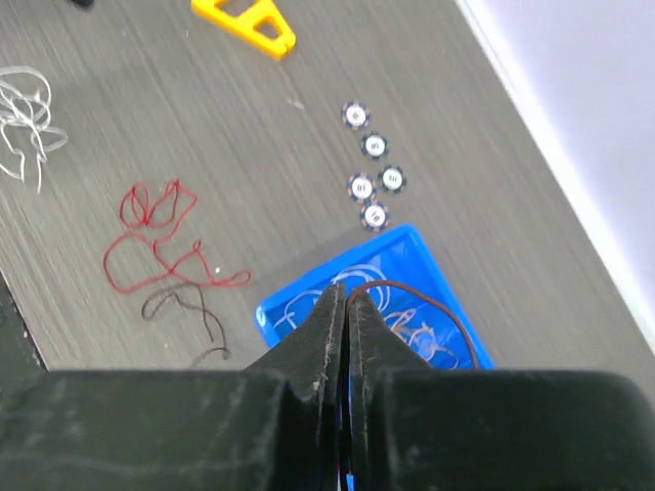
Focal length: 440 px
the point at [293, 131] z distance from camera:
58 cm
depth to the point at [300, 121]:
58 cm
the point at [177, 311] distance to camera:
50 cm
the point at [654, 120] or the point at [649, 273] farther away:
the point at [649, 273]
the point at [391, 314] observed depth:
54 cm
